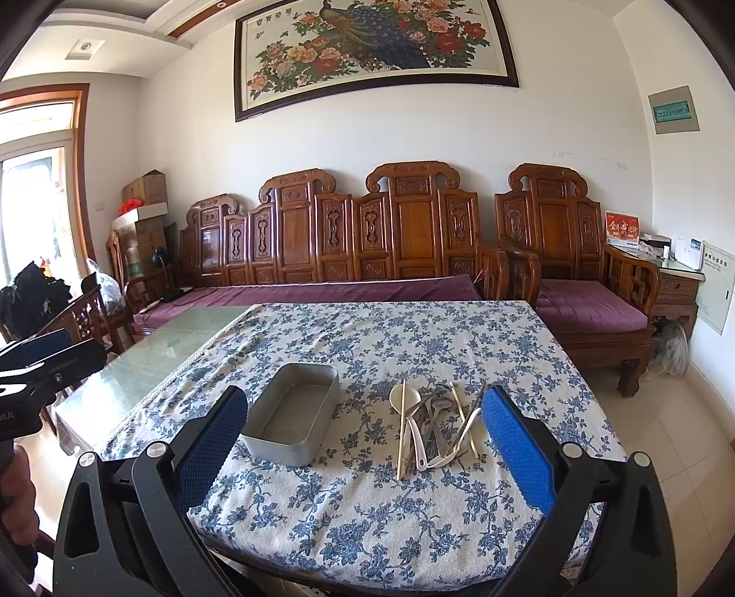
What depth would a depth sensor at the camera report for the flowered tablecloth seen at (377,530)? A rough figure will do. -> 27cm.
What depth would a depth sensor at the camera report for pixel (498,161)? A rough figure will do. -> 137cm.
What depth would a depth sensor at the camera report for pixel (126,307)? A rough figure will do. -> 143cm.
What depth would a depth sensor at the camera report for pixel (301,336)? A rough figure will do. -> 78cm.
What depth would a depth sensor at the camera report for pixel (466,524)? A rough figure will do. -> 26cm.
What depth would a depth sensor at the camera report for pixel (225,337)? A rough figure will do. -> 81cm.
